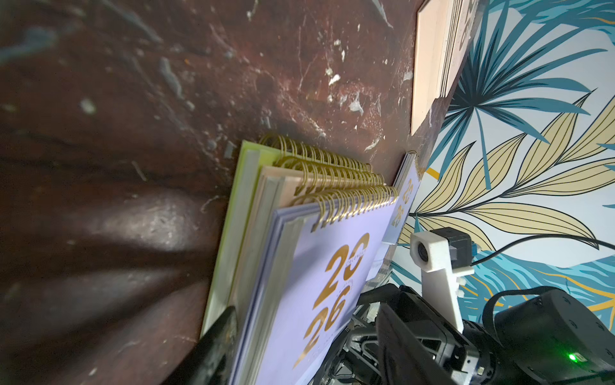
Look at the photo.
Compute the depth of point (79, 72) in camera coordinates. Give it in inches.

Somewhere near 2.1 in.

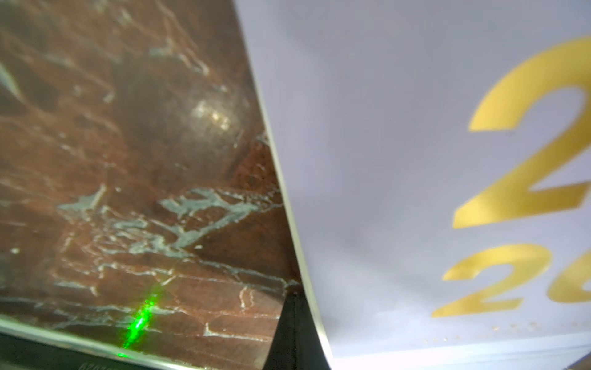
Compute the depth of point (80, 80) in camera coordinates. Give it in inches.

Somewhere near 1.9 in.

